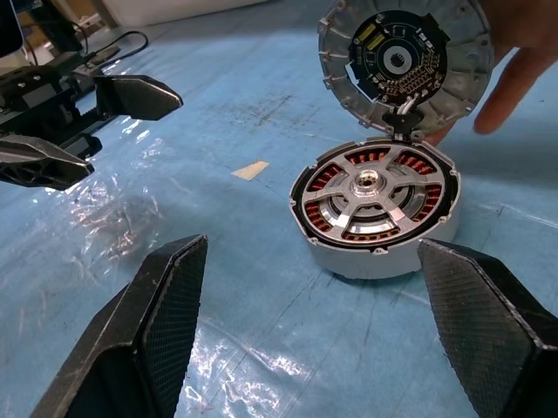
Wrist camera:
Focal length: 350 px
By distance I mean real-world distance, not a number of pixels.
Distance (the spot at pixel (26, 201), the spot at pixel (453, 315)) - 471 mm
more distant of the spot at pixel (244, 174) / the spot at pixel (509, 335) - the spot at pixel (244, 174)
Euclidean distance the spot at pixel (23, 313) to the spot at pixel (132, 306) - 261 mm
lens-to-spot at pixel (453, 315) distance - 84 mm
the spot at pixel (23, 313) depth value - 261 mm
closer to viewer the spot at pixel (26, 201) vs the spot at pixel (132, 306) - the spot at pixel (132, 306)
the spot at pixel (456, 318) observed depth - 83 mm
